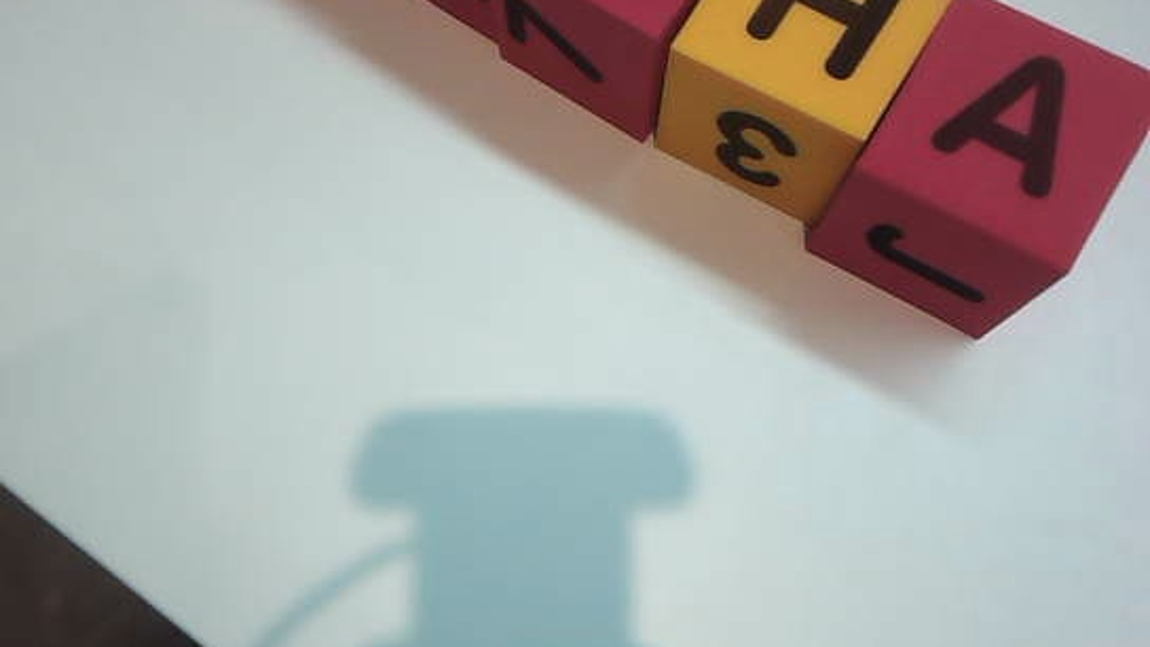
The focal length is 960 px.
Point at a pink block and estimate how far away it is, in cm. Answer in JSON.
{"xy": [973, 197], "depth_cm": 20.4}
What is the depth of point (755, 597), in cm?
24.2
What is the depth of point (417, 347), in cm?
26.4
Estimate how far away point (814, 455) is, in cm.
24.8
